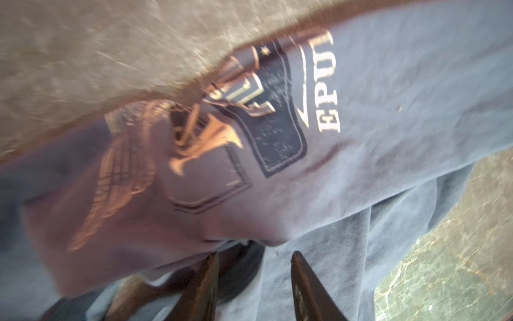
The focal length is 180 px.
fingertip plane to the cloth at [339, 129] (cm): 5
the cloth lateral side relative to the gripper: right
Wrist image vertical direction from the gripper's centerline for the cloth: up
